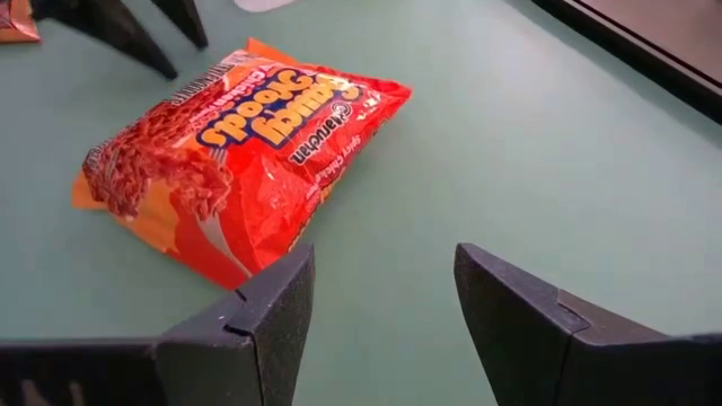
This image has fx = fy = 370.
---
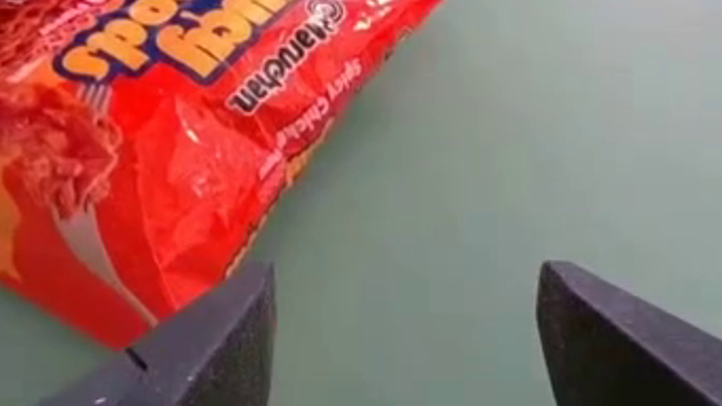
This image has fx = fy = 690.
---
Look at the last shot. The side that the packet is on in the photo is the left.
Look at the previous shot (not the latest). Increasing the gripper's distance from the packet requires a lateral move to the right.
